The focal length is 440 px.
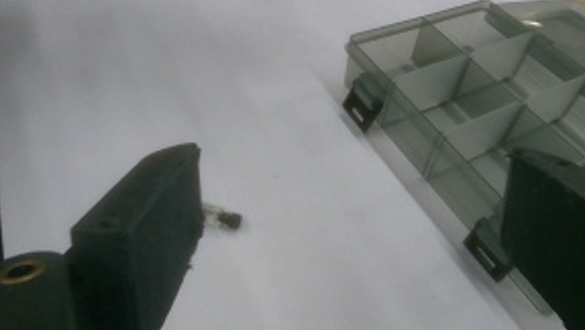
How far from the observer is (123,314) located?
6.9cm

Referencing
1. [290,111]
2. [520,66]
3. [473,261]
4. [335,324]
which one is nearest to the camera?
[335,324]

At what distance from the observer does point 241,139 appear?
0.922 feet

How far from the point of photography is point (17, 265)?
66 millimetres

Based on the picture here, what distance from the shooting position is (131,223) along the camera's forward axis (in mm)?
67

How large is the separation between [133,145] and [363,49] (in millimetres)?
161

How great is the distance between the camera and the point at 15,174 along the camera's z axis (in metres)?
0.26

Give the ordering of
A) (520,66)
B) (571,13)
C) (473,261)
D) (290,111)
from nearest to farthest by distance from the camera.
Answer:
(473,261) < (290,111) < (520,66) < (571,13)

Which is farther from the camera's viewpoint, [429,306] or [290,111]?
[290,111]

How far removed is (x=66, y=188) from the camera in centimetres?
25.2

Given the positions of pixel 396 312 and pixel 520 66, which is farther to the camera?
pixel 520 66

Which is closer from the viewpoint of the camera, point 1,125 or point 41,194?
point 41,194

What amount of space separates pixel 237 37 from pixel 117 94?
0.337ft

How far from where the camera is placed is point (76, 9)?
1.174 ft

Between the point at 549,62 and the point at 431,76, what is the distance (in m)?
0.10

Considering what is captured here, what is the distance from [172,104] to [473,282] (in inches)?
8.35

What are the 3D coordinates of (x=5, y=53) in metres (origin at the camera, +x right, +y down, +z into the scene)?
(-0.205, -0.080, 0.319)

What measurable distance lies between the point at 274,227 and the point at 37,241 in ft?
0.39

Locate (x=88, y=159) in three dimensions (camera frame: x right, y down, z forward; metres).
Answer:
(-0.120, -0.003, 0.266)

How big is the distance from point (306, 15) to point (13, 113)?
0.23 metres

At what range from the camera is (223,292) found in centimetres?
21.9

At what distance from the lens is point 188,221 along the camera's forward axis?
90 mm

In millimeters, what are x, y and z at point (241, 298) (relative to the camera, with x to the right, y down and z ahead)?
(-24, 64, 218)
